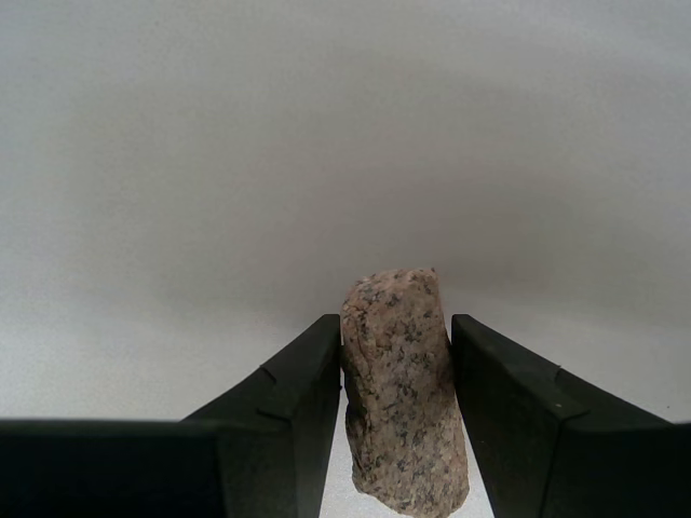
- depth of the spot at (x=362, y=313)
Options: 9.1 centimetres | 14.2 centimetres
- 9.1 centimetres
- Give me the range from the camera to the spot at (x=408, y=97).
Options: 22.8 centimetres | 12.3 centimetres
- 12.3 centimetres
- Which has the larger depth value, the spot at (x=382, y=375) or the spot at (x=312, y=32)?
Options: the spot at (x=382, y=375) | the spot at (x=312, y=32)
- the spot at (x=312, y=32)
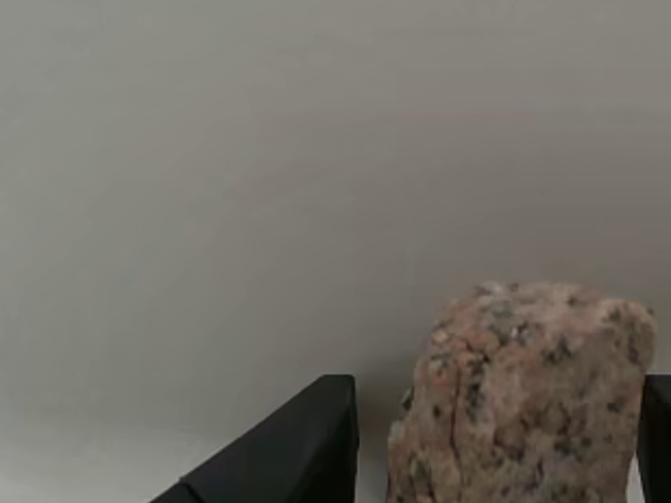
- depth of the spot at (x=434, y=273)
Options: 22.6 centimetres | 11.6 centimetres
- 11.6 centimetres
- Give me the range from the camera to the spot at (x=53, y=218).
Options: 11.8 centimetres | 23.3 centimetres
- 11.8 centimetres
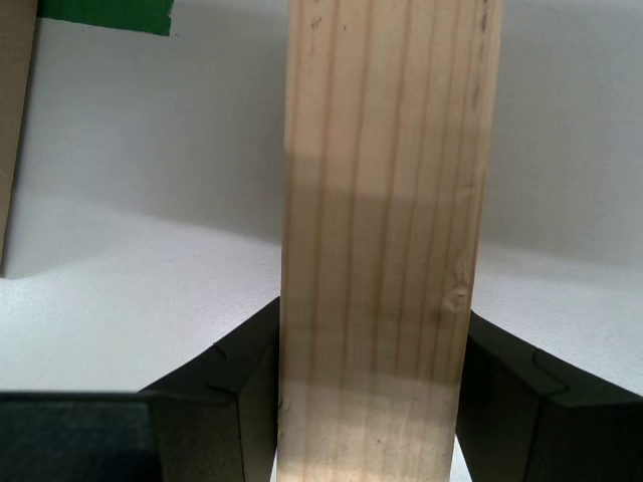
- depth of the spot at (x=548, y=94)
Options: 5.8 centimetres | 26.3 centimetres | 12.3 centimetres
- 12.3 centimetres
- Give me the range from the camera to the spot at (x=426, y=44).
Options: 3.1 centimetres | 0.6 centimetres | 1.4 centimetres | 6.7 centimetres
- 6.7 centimetres
